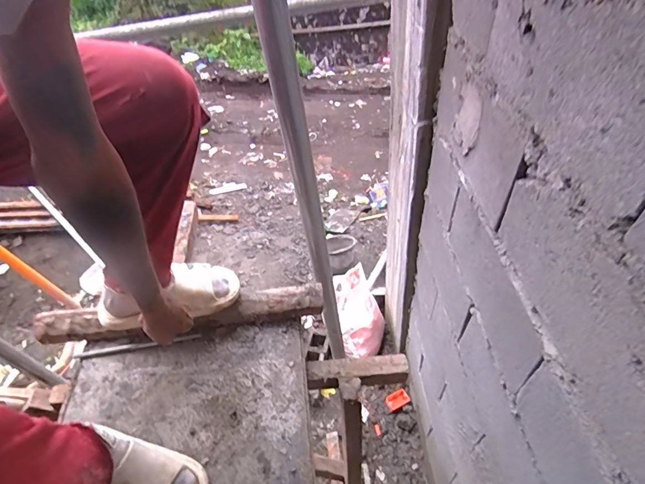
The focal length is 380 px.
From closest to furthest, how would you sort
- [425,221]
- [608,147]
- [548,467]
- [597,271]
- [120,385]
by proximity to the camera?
[608,147], [597,271], [548,467], [120,385], [425,221]

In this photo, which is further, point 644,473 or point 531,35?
point 531,35

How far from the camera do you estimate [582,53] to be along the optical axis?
409mm

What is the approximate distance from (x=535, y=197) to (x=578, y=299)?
0.514ft

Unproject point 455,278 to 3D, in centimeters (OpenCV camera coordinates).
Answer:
(33.5, 9.3, 95.2)

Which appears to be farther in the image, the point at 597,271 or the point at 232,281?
the point at 232,281

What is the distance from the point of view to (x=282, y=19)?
512mm

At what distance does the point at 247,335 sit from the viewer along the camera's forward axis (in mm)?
794

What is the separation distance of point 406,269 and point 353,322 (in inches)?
25.55

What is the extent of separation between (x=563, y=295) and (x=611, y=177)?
0.595 feet

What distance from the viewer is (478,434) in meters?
0.927

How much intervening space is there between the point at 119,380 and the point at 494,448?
2.631 feet

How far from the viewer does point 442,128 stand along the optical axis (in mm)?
945

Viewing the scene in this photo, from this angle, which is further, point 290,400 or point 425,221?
point 425,221

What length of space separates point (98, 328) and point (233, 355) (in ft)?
0.931

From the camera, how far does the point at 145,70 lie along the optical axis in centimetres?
45.0

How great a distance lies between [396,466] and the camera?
1760mm

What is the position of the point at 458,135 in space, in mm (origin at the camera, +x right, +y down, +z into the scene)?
(296, -233, 827)

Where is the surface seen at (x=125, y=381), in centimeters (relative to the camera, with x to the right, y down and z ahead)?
(-38.1, 27.1, 72.9)

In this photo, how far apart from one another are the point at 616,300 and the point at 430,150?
718mm

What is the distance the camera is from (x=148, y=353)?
770 mm

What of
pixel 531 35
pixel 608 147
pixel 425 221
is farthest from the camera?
pixel 425 221

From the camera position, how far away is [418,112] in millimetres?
1021
